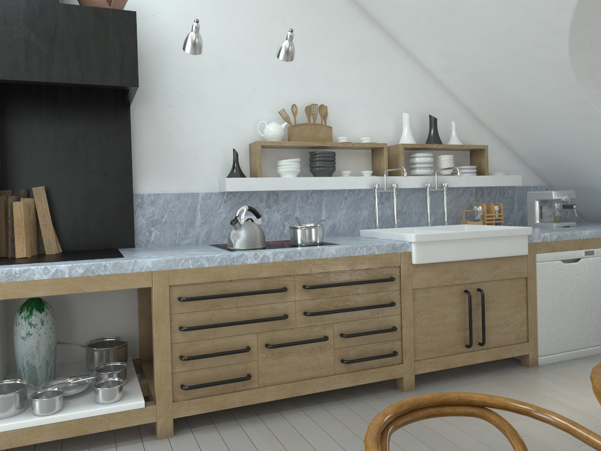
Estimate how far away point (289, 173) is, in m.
3.897
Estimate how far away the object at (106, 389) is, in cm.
282.1
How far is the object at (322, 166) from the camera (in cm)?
403.6
